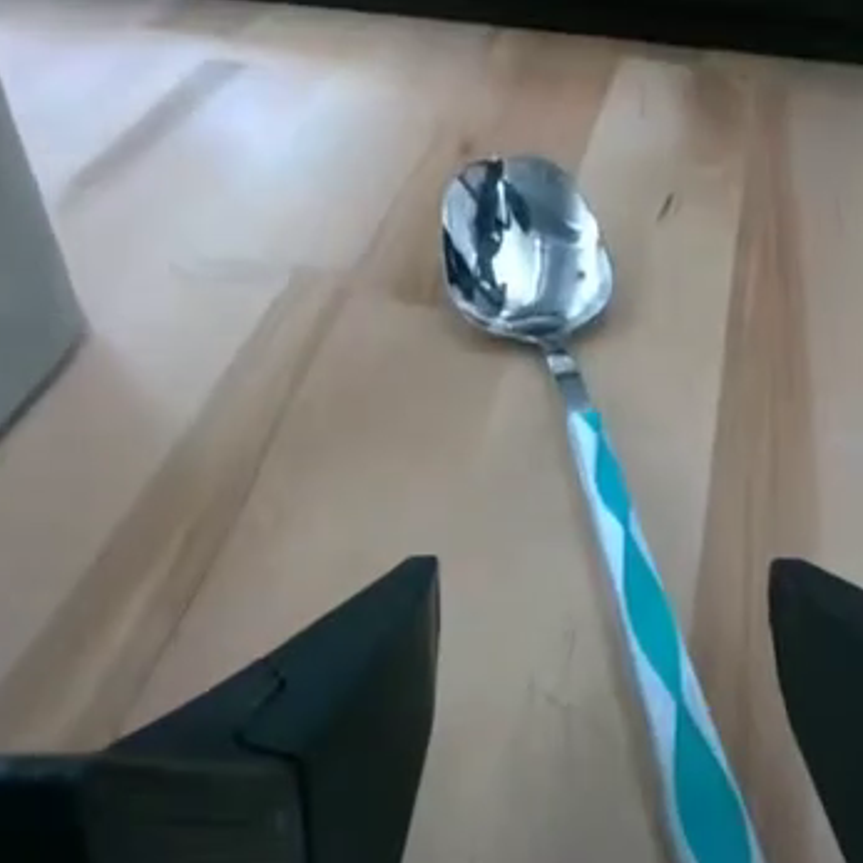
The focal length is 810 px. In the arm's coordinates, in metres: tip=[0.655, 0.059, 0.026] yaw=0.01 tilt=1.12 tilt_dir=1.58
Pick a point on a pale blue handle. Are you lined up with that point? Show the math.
Pale blue handle: pixel (707, 814)
Where the gripper would land if lowered vertically: (598, 665)
Gap right in the picture ≈ 0.014 m
Gap up in the picture ≈ -0.021 m
Picture right, in the arm's axes = (cos(yaw), sin(yaw)) = (cos(0.01), sin(0.01)) = (1.000, 0.010)
Picture up, in the arm's axes = (-sin(yaw), cos(yaw)) = (-0.010, 1.000)
Move = gap right × picture right + gap up × picture up = 0.014 × (1.000, 0.010) + (-0.021) × (-0.010, 1.000) = (0.014, -0.021) m
Goal = tip + move = (0.655, 0.059) + (0.014, -0.021) = (0.669, 0.038) m
Distance to move = √(0.014² + (-0.021)²) = 0.025 m
Lined up (within 0.02 m)? 0.025 ≥ 0.02, so no
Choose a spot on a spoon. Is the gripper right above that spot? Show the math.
Spoon: pixel (530, 277)
Where the gripper would land if lowered vertically: (598, 665)
Gap right in the picture ≈ -0.011 m
Gap up in the picture ≈ 0.082 m
Picture right, in the arm's axes = (cos(yaw), sin(yaw)) = (cos(0.01), sin(0.01)) = (1.000, 0.010)
Picture up, in the arm's axes = (-sin(yaw), cos(yaw)) = (-0.010, 1.000)
Move = gap right × picture right + gap up × picture up = -0.011 × (1.000, 0.010) + 0.082 × (-0.010, 1.000) = (-0.012, 0.082) m
Goal = tip + move = (0.655, 0.059) + (-0.012, 0.082) = (0.643, 0.141) m
Distance to move = √((-0.012)² + 0.082²) = 0.083 m
Lined up (within 0.02 m)? 0.083 ≥ 0.02, so no
